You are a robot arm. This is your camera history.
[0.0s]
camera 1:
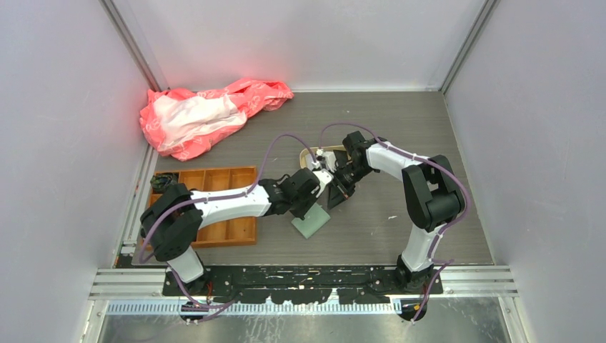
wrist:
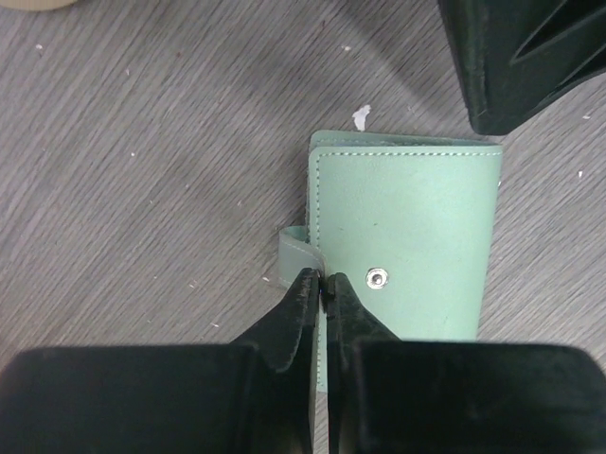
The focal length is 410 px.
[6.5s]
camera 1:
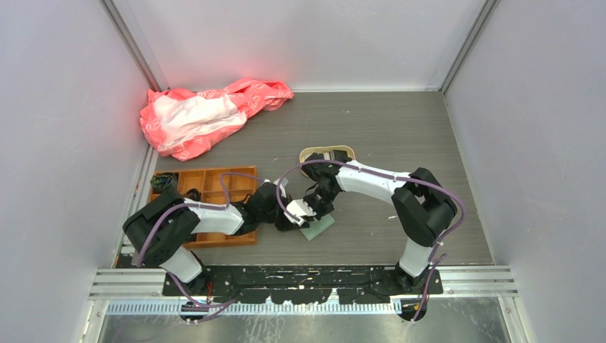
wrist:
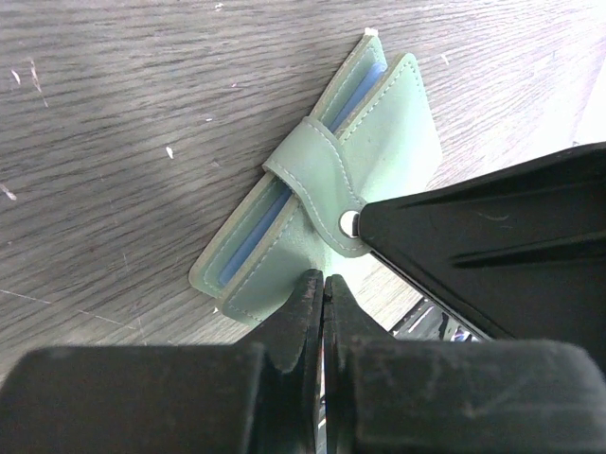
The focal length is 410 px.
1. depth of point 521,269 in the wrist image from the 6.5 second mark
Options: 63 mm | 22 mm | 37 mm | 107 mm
107 mm
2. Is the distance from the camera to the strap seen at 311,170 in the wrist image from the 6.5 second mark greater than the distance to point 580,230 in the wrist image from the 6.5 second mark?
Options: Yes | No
Yes
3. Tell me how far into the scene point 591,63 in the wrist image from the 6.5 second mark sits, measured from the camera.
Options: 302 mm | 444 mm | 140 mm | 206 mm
444 mm
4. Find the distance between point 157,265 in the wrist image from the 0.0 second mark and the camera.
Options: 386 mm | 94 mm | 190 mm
190 mm
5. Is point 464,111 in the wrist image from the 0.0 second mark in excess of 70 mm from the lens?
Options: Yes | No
Yes
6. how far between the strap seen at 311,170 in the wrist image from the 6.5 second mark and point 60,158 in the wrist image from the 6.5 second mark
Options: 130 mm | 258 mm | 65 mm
65 mm
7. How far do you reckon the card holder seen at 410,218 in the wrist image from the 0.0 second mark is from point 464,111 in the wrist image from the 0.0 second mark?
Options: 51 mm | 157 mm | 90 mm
51 mm
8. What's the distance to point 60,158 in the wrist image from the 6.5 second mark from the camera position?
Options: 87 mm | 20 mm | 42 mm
87 mm
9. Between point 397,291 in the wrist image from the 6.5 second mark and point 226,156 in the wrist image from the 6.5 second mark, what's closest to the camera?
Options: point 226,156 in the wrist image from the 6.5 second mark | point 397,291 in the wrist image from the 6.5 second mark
point 226,156 in the wrist image from the 6.5 second mark
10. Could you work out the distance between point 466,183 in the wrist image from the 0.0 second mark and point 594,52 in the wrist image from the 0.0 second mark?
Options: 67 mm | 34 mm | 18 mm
67 mm
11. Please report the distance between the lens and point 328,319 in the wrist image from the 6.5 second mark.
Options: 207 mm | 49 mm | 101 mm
101 mm
